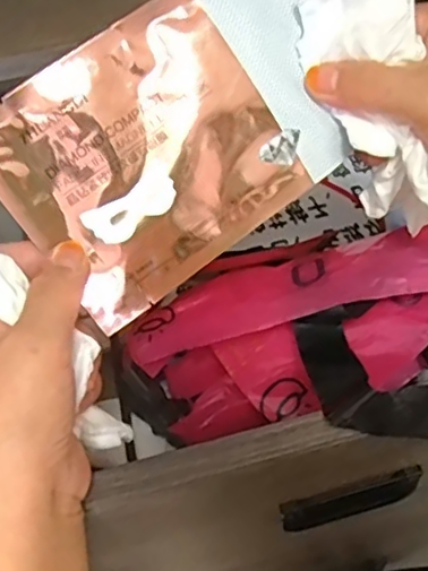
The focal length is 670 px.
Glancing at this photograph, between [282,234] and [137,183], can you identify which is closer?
[137,183]

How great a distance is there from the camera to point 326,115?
1.015ft

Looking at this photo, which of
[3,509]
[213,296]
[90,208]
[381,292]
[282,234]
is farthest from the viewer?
[282,234]

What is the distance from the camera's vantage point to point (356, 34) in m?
0.289

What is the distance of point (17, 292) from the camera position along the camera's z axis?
276 mm

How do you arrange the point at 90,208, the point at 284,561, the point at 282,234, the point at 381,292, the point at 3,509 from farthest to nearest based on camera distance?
the point at 282,234 → the point at 284,561 → the point at 381,292 → the point at 90,208 → the point at 3,509

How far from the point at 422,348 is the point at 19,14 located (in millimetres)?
369

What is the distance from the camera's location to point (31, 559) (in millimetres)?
233

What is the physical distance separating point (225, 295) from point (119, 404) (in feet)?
0.354

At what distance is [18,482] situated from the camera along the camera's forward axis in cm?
23.4

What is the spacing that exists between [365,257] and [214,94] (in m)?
0.121

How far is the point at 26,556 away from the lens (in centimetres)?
23.2

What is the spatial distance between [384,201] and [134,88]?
0.443 feet

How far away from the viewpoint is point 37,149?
28.4 cm

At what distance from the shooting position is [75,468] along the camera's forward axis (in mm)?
261

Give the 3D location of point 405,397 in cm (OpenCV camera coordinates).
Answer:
(8.4, 4.9, 29.1)

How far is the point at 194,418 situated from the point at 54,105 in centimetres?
17.9

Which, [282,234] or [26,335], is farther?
[282,234]

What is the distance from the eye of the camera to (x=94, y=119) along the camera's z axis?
0.288 m

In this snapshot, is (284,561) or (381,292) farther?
(284,561)

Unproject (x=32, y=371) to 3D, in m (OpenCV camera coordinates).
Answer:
(-0.064, 0.030, 0.242)

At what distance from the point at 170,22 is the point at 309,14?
0.062 m

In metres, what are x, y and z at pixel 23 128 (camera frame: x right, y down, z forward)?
(-0.078, -0.065, 0.281)
